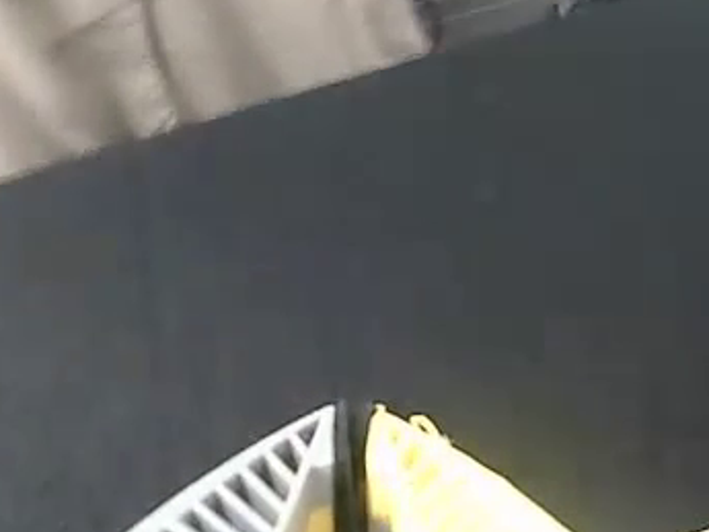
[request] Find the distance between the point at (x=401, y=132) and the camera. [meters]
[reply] ~0.505 m
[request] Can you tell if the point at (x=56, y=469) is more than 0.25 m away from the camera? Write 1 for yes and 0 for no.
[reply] 1
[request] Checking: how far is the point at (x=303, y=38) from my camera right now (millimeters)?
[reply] ~739 mm
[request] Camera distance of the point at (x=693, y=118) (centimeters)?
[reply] ~46.7 cm
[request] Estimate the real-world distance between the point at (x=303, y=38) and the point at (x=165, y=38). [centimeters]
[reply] ~10.6 cm
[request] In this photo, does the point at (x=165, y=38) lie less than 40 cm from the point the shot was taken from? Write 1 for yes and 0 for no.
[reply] 0
